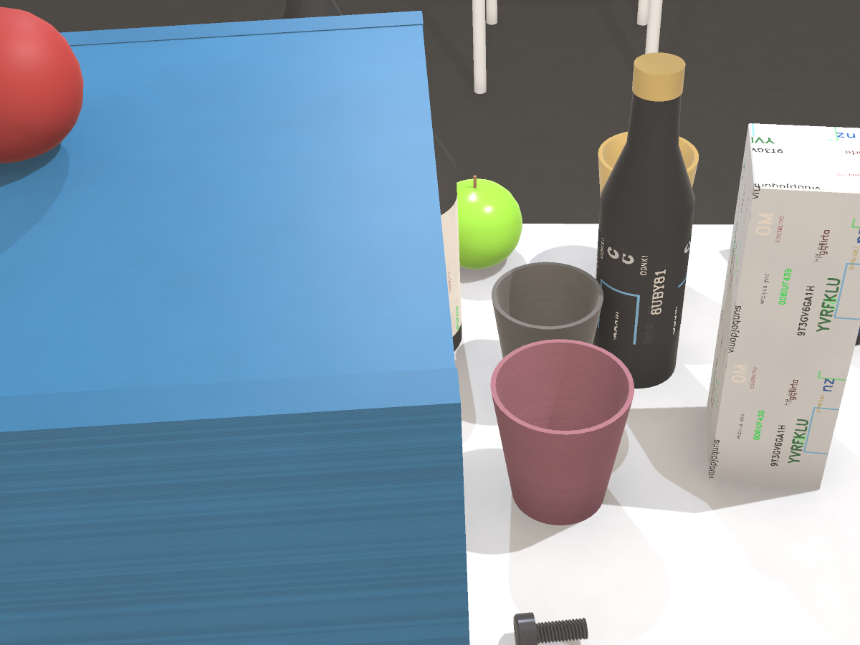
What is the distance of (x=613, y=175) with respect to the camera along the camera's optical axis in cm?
71.1

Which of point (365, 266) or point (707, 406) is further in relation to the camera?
point (707, 406)

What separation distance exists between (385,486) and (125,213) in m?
0.150

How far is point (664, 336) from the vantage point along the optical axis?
762mm

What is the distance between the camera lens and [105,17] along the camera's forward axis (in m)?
3.016

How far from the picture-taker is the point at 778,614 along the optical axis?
634mm

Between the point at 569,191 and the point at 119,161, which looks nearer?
the point at 119,161

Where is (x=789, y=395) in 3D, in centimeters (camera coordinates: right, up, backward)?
(21.2, -4.3, -66.3)

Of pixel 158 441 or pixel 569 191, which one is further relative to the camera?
pixel 569 191

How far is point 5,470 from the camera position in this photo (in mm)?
333

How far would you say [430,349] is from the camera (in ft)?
1.131

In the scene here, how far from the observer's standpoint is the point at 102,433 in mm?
326

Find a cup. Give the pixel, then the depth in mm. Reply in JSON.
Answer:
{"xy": [560, 401], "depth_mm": 711}

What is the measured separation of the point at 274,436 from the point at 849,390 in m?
0.557

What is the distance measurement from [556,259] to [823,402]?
11.76 inches

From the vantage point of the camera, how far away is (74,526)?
13.75 inches

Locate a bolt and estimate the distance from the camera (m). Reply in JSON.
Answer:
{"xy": [547, 630], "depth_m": 0.613}

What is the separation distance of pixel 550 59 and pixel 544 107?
9.73 inches

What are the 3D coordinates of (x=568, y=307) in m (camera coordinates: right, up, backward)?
(0.096, 0.011, -0.778)
